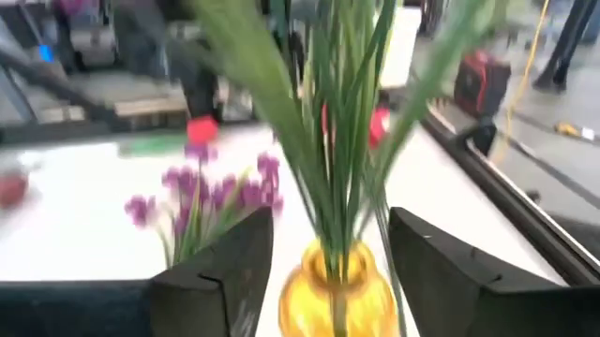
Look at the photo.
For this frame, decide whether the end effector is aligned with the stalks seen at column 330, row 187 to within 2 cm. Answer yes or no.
Yes

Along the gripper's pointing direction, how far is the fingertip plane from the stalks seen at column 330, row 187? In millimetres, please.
8 mm

